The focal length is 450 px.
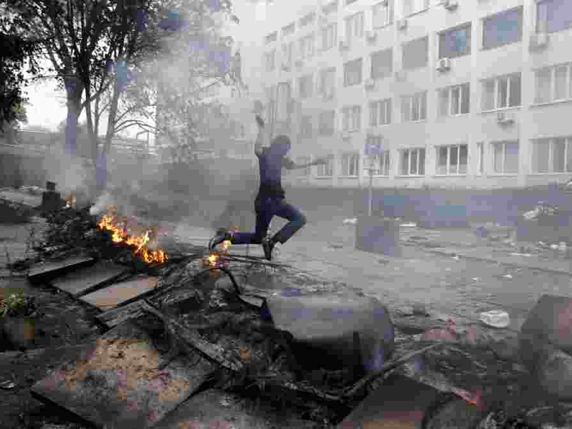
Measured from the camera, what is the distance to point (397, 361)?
2.39m

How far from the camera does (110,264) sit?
5.91 m

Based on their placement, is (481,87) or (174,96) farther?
(481,87)

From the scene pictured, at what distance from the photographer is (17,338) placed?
385cm

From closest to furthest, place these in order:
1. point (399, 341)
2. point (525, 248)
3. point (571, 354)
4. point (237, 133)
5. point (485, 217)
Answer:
point (571, 354)
point (399, 341)
point (525, 248)
point (237, 133)
point (485, 217)

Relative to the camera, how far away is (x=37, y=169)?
23.4m

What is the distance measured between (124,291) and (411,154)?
18230mm

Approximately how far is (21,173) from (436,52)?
21956 mm

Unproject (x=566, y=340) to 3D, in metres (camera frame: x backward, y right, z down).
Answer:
(-2.53, 1.61, 0.72)

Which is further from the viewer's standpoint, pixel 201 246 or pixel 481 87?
pixel 481 87

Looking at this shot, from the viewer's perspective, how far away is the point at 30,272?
19.6ft

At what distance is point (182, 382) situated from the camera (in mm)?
2640

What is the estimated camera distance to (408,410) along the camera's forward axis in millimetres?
2131

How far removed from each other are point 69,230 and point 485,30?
17526 millimetres

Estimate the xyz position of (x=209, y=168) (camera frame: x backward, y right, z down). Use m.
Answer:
(-13.82, -2.31, -1.39)

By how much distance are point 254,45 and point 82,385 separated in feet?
55.0

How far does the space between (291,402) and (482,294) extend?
13.0ft

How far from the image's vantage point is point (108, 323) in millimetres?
3810

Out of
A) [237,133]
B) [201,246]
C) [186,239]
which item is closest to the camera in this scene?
[201,246]

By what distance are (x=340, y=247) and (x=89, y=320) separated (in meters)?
6.02

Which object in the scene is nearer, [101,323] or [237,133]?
[101,323]

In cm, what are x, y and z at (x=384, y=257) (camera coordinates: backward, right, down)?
(-797, 175, 76)

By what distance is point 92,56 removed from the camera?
9.33m
